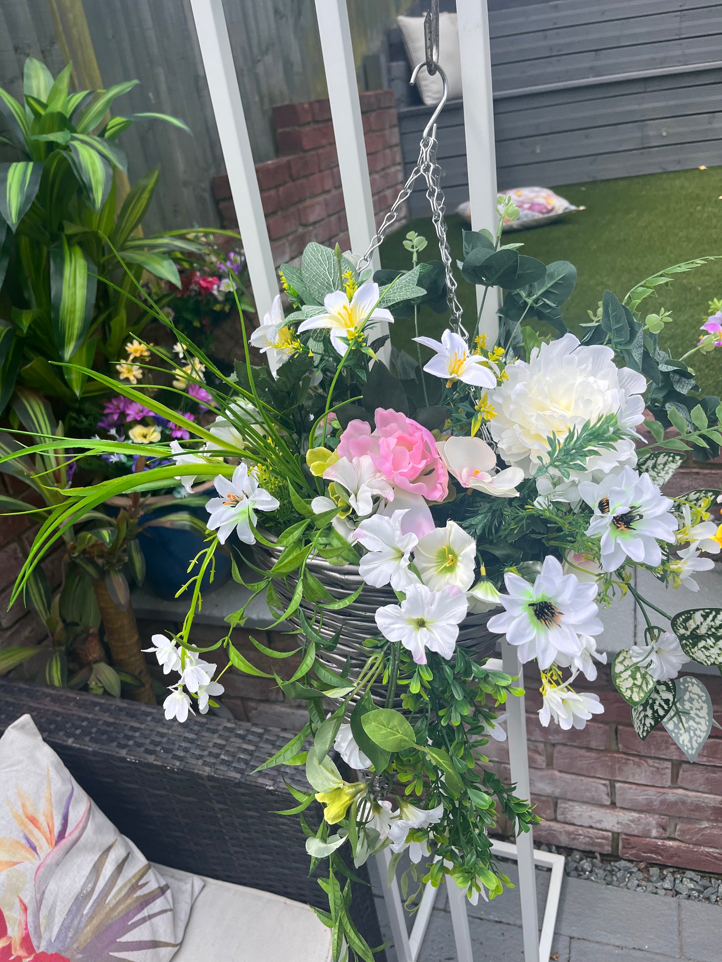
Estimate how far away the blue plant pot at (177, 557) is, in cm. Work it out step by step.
Edge pixels: (173, 505), (173, 599)
Physical size ≈ 21.7 cm
Apparent size = 599 − 505 = 94 px
Focal length ≈ 640 px
Depth = focal length × physical size ÷ apparent size = 640 × 21.7 ÷ 94 = 147.7 cm
